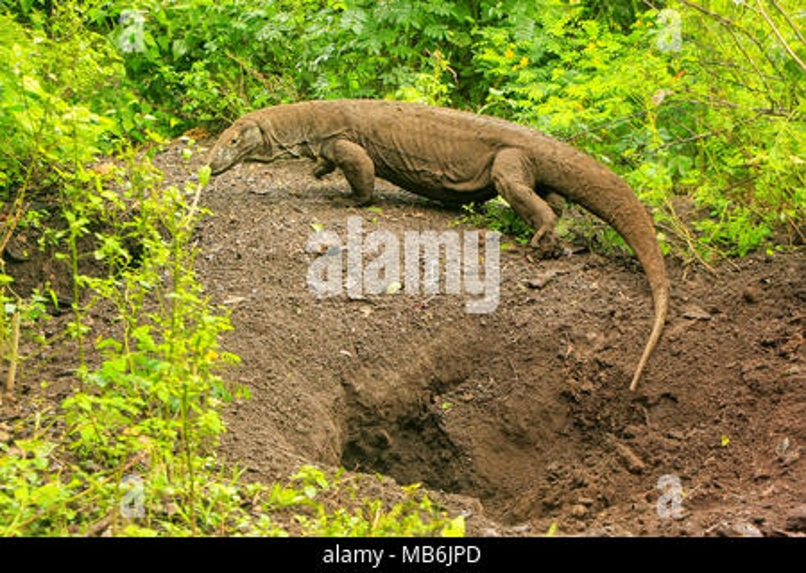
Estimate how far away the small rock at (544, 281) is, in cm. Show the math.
Edge pixels: (526, 286), (564, 271)
True size ≈ 26.1 cm
Apparent size = √((564 - 526)² + (286 - 271)²) = 41 px
Focal length ≈ 950 px
Distance from the camera = focal length × true size / apparent size = 950 × 26.1 / 41 = 604.8 cm
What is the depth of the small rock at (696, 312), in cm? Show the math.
Edge pixels: (682, 310), (711, 316)
True size ≈ 16.8 cm
Apparent size = √((711 - 682)² + (316 - 310)²) = 30 px
Distance from the camera = focal length × true size / apparent size = 950 × 16.8 / 30 = 532.0 cm
